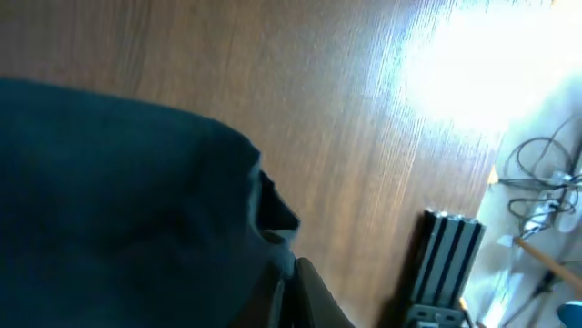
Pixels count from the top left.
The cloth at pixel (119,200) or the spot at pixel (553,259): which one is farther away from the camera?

It would be the spot at pixel (553,259).

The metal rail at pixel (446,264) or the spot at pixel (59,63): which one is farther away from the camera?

It would be the metal rail at pixel (446,264).

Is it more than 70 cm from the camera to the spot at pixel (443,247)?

no

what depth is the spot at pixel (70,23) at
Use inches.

That's 10.6 in.

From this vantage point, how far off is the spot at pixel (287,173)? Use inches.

Depth: 12.3 in.

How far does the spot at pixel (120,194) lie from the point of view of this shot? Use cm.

30.0 cm from the camera.

